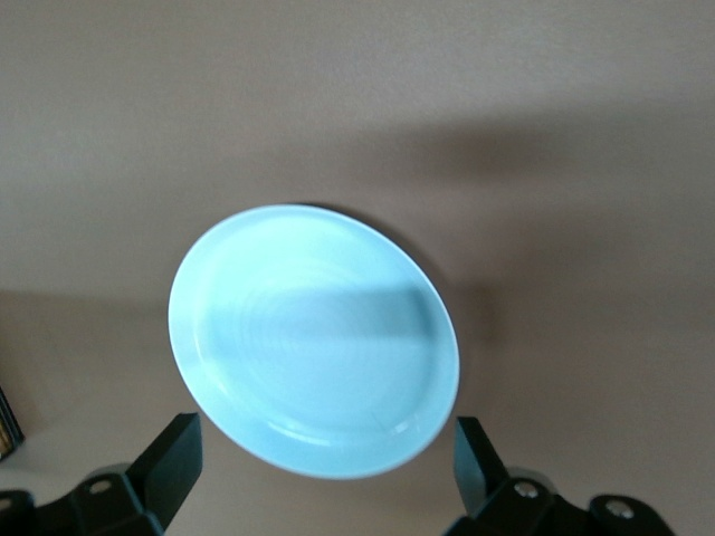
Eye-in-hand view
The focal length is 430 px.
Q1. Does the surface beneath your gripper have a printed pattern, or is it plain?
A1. Plain, with some shadows

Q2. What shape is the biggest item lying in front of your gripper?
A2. It is round, looking slightly oval from this angle.

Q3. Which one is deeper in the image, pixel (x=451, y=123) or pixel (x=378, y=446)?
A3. Pixel (x=378, y=446).

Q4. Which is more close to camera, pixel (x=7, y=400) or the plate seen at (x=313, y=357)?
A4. The plate seen at (x=313, y=357).

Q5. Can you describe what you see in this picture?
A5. I see a light blue plate on a plain beige-grey surface, with my two black gripper fingers at the bottom and part of a dark object at the left edge.

